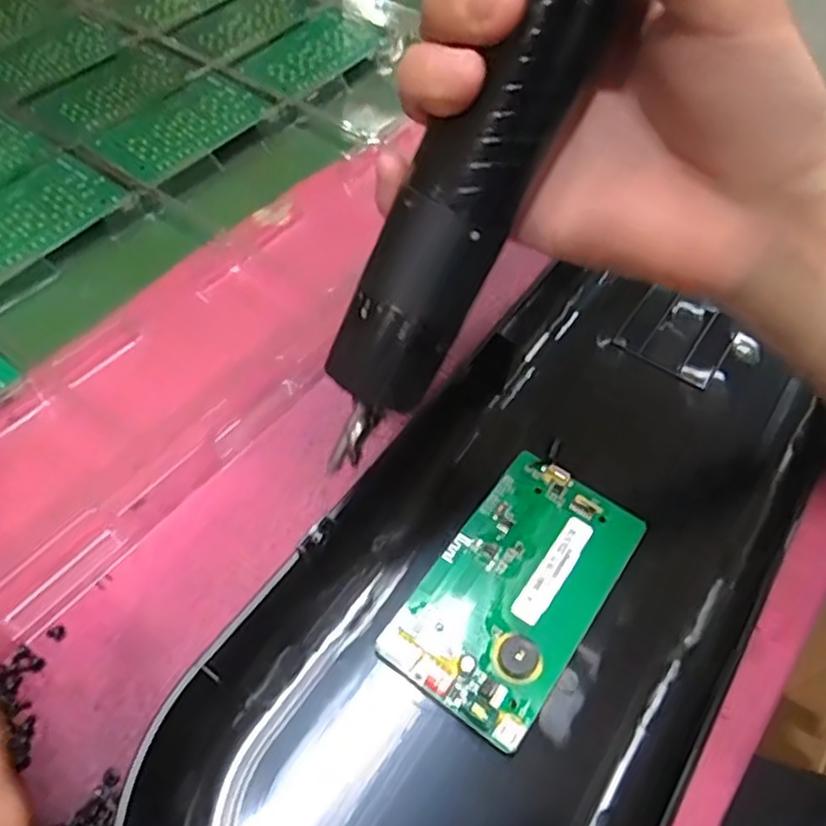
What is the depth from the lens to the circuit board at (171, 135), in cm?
43.5
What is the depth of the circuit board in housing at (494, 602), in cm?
26.5
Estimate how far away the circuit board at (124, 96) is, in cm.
45.6
